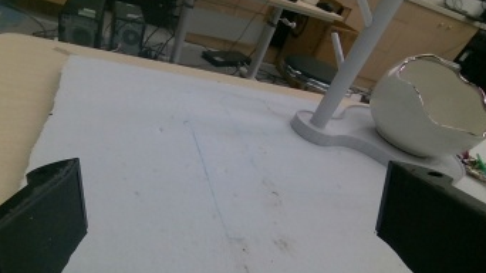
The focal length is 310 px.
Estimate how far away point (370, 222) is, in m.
0.28
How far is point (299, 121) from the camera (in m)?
0.38
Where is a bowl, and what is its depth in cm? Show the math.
Pixel: (417, 124)
Edges: (390, 69), (466, 150)
Span in pixels = sqrt((466 - 390)^2 + (150 - 69)^2) = 111 px
Actual span ≈ 12.7 cm
Depth = focal length * actual span / span in pixels = 310 * 12.7 / 111 = 35.5 cm
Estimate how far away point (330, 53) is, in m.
2.21
